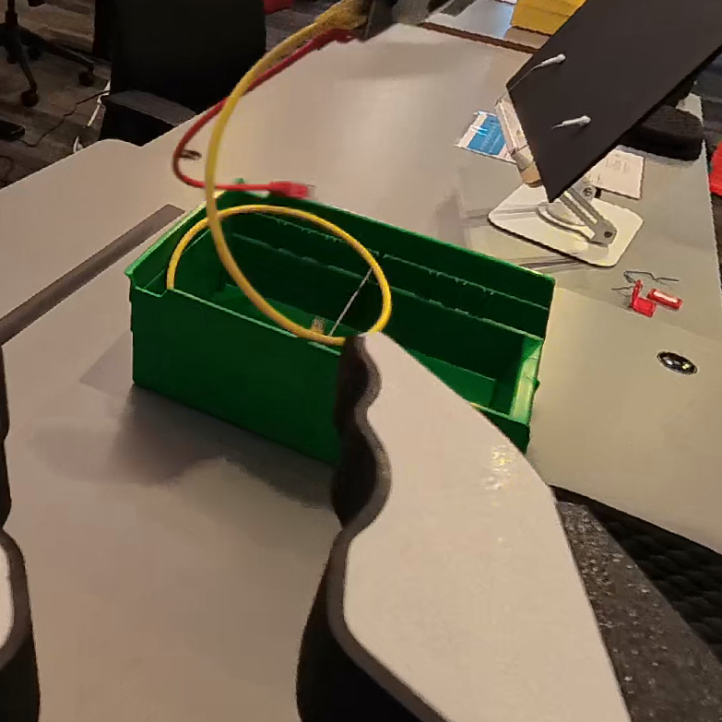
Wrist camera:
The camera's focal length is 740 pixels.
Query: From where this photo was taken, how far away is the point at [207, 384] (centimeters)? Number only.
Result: 53.3
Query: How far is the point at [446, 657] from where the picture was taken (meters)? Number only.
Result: 0.074
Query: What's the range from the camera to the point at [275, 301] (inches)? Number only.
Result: 27.8
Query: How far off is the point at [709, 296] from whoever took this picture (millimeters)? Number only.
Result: 1047
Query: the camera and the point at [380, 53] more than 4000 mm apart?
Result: No.
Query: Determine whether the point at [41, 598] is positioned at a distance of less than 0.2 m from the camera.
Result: No.
